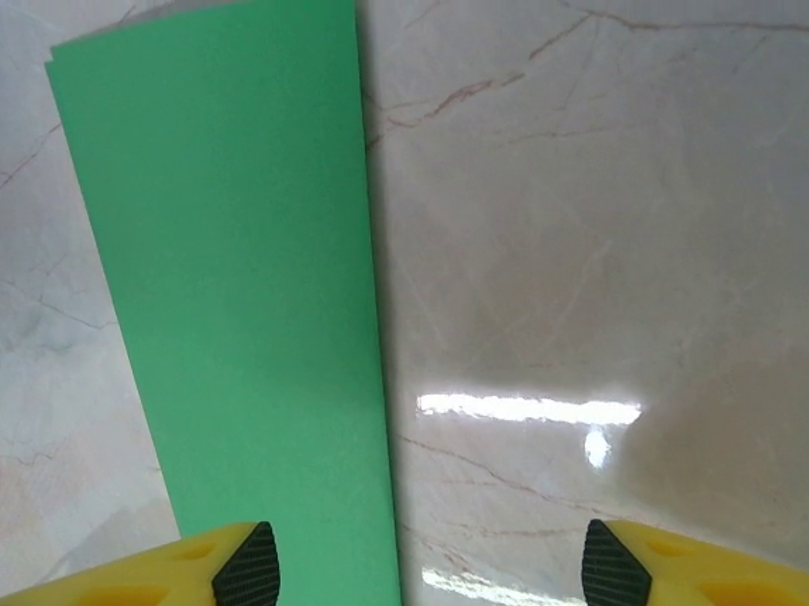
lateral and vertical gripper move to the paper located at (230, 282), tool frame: 0.047 m left / 0.026 m up.
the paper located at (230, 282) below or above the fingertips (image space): Above.
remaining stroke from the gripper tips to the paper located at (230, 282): 0.057 m.
